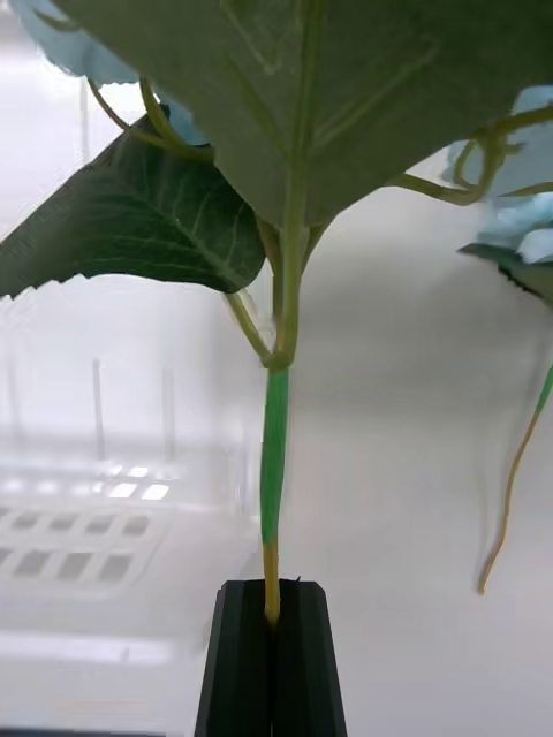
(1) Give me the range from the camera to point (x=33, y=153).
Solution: about 278mm
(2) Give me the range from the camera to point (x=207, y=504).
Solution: about 329mm
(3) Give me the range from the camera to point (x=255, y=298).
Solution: about 294mm
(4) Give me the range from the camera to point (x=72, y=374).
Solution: about 310mm
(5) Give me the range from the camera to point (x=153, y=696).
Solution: about 366mm
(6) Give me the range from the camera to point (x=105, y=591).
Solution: about 285mm
